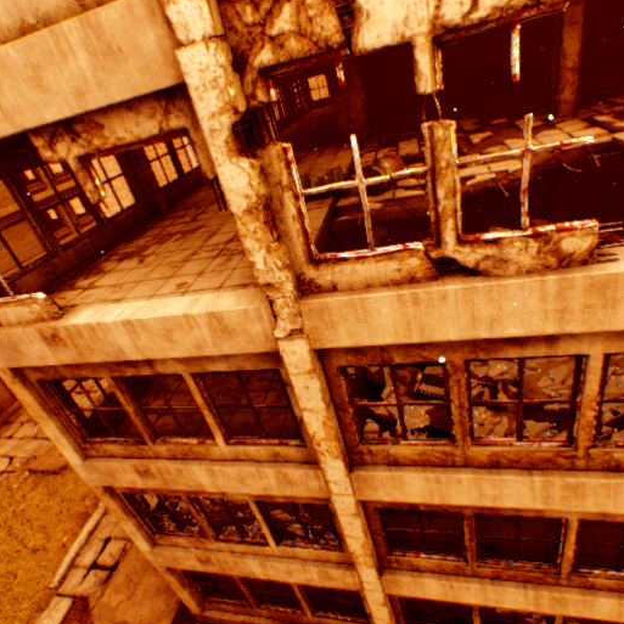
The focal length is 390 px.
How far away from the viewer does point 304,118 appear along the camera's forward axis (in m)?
22.4

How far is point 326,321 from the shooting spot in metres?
4.42

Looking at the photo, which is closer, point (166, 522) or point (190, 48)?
point (190, 48)

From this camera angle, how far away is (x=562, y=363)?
6218 millimetres

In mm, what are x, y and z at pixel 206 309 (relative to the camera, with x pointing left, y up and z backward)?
(1285, 45, -4710)

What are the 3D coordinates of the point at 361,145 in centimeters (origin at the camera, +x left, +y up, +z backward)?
(-154, 521, -1182)

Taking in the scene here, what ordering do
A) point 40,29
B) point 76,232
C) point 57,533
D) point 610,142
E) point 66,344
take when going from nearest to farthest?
point 40,29 → point 66,344 → point 610,142 → point 57,533 → point 76,232

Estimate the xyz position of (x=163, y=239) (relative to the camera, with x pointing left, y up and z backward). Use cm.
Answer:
(308, 153, -795)

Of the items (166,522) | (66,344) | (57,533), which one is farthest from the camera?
(57,533)

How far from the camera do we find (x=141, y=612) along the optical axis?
35.4 feet

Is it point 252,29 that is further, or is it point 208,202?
point 208,202

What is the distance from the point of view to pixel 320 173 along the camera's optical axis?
961cm

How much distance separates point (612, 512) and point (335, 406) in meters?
3.85

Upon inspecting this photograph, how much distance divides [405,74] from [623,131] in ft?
34.5

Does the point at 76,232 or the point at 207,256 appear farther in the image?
the point at 76,232

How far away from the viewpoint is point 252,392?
26.1ft

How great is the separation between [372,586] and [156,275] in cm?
694

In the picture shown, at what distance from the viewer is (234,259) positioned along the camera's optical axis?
6052 mm

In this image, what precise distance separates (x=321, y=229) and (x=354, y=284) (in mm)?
2513

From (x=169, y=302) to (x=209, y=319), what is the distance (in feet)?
2.56

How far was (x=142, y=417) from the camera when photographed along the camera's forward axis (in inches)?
255

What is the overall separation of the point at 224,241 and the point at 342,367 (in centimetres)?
337

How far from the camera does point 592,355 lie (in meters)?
4.16
